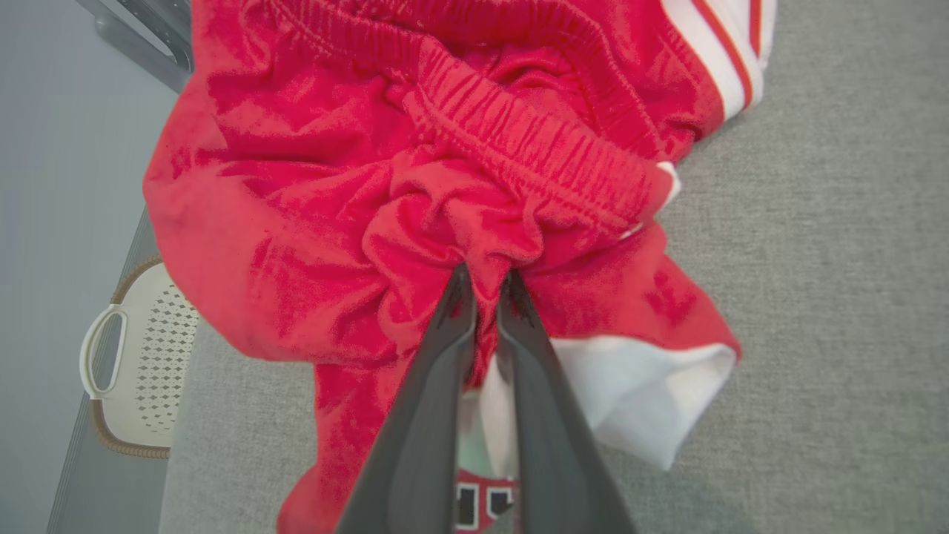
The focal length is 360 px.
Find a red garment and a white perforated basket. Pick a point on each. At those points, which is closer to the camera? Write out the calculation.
Red garment: pixel (403, 138), depth ~ 14.0 cm
White perforated basket: pixel (133, 406), depth ~ 42.2 cm
Compare the depths: 14.0 < 42.2
Answer: red garment
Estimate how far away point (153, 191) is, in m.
0.144
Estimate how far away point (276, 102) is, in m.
0.137
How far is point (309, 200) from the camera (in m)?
0.129
